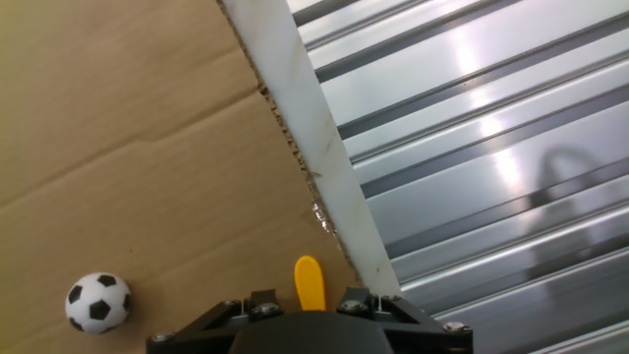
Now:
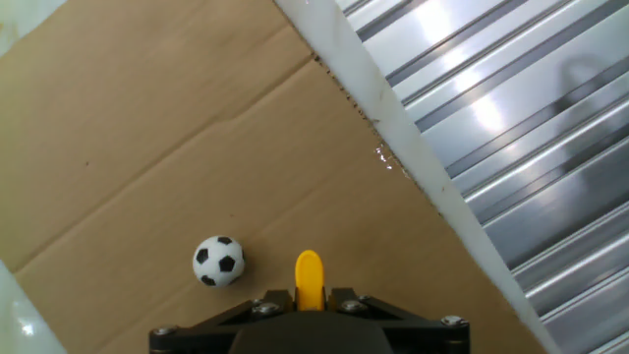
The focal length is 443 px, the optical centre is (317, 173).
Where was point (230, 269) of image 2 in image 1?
[102, 317]
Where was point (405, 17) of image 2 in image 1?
[373, 63]
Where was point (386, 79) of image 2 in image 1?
[338, 129]
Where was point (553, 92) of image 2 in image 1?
[531, 183]
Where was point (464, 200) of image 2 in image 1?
[400, 287]
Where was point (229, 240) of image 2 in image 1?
[113, 281]
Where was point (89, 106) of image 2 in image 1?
[10, 98]
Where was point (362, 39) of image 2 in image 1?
[321, 79]
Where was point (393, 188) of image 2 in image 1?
[320, 257]
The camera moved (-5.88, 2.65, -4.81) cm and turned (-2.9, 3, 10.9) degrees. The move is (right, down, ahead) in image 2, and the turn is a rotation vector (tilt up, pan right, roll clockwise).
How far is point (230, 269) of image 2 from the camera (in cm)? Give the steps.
Match in image 1: (102, 317)
Lens distortion: small
With the camera's turn undone = (102, 317) rotated by (2.9, -3, -10.9) degrees = (106, 336)
Disparity in x = 106 - 230 = -124 px
Pixels from centre = 106 - 317 = -211 px
Depth = (focal length * move right - pixels from centre * move ahead) / disparity = (443 * (-5.88) - (-211) * (-4.81)) / (-124) = (-2604.84 - 1014.91) / (-124) = -3619.75 / (-124) = 29.2 cm
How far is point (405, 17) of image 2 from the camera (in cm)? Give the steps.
Match in image 1: (373, 63)
Lens distortion: small
With the camera's turn undone = (373, 63) rotated by (2.9, -3, -10.9) degrees = (326, 33)
Disparity in x = 326 - 405 = -79 px
Pixels from centre = 326 - 317 = 9 px
Depth = (focal length * move right - pixels from centre * move ahead) / disparity = (443 * (-5.88) - 9 * (-4.81)) / (-79) = (-2604.84 - (-43.29)) / (-79) = -2561.55 / (-79) = 32.4 cm
